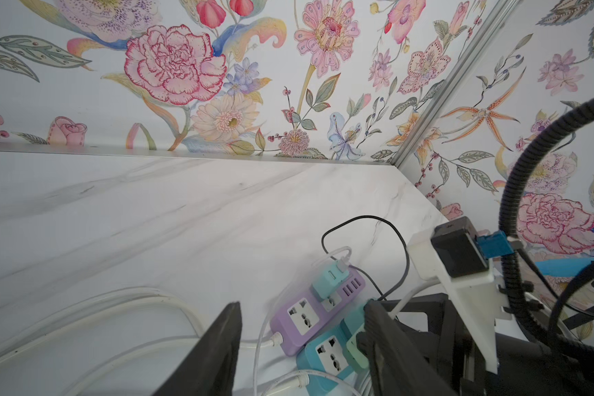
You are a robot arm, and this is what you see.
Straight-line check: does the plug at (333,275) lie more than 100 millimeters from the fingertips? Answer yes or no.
Yes.

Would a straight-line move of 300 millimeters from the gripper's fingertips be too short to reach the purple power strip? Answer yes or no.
No.

